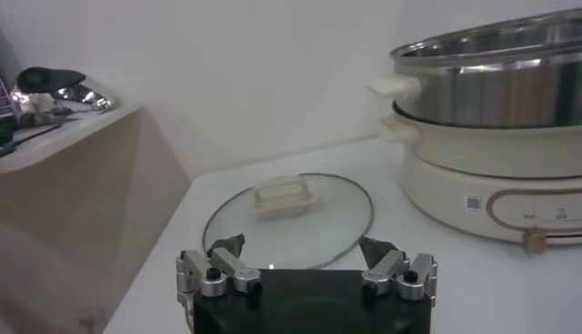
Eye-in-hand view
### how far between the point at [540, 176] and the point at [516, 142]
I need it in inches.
1.8in

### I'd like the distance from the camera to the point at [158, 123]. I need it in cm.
69.5cm

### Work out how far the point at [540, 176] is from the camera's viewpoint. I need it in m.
0.291m

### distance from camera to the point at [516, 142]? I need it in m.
0.284m

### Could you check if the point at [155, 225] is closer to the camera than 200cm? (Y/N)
Y

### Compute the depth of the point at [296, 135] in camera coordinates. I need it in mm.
717mm

